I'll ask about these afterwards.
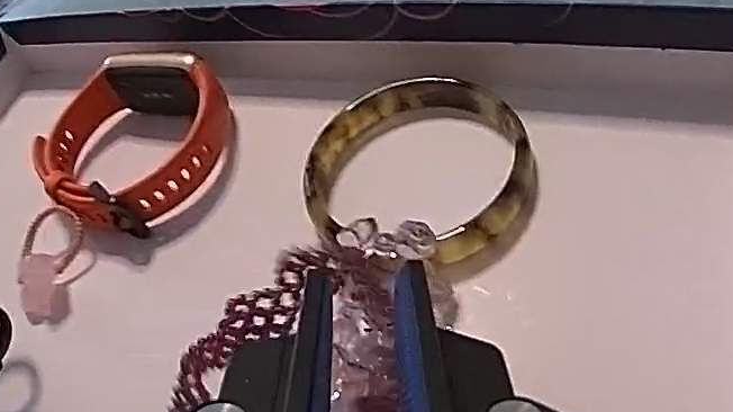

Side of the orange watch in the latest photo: left.
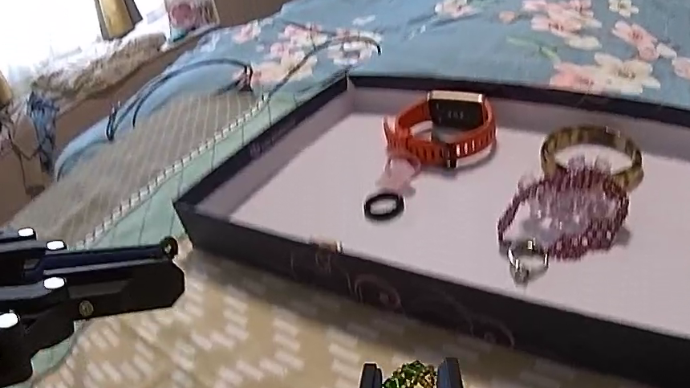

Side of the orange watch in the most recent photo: right.
